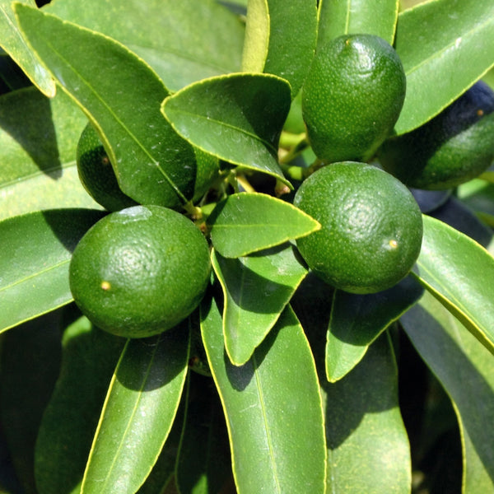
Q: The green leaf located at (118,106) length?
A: 60 mm.
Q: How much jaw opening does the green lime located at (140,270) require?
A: 33 mm.
